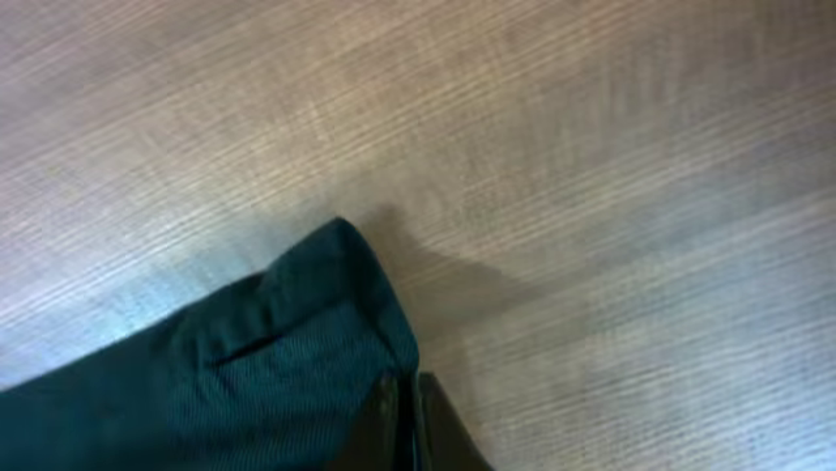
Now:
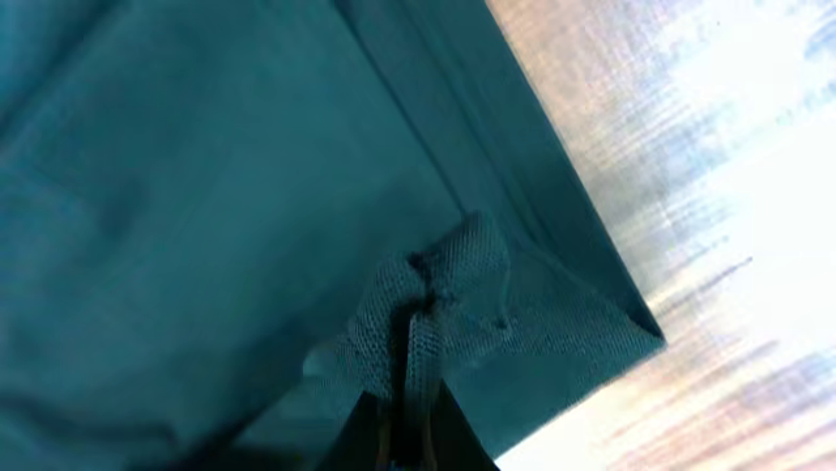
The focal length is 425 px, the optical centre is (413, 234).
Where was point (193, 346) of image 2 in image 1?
out of view
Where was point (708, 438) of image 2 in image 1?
out of view
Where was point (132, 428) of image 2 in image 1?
out of view
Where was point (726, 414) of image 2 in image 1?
out of view
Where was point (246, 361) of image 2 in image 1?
out of view
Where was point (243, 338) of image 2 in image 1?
out of view
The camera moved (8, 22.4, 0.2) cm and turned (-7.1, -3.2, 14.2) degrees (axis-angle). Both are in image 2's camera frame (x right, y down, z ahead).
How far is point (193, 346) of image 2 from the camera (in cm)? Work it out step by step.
In image 1: out of view, so can't triangulate
Estimated depth: about 14.4 cm
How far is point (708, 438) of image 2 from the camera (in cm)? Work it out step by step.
In image 1: out of view, so can't triangulate
Estimated depth: about 12.4 cm
